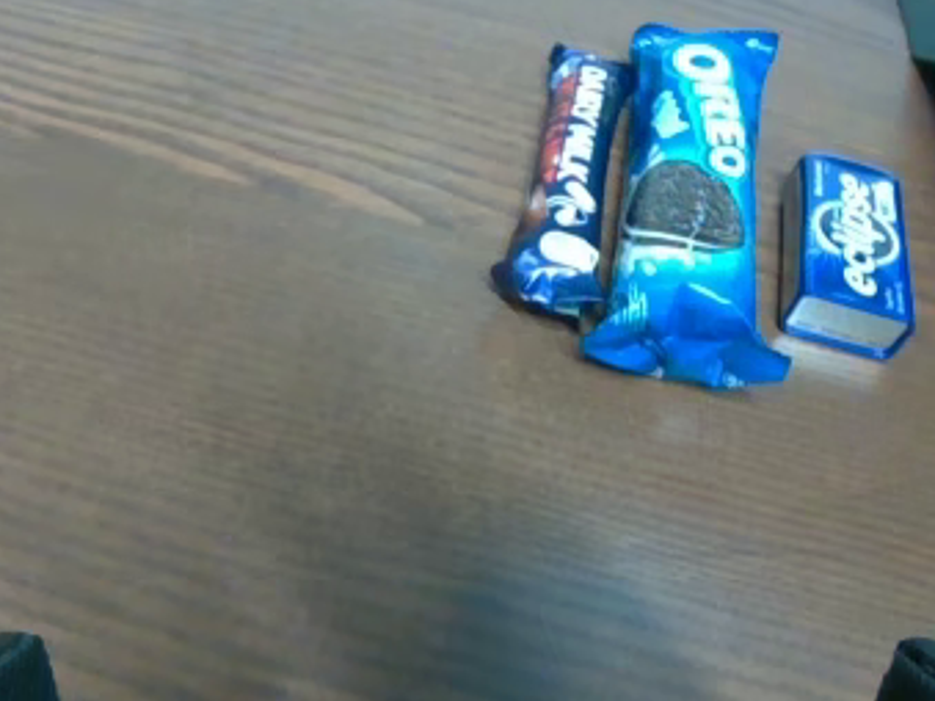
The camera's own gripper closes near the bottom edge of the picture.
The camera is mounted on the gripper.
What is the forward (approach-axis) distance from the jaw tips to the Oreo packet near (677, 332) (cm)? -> 16.8
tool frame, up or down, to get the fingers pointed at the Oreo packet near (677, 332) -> down
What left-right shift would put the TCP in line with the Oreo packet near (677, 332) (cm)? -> 6.4 to the right
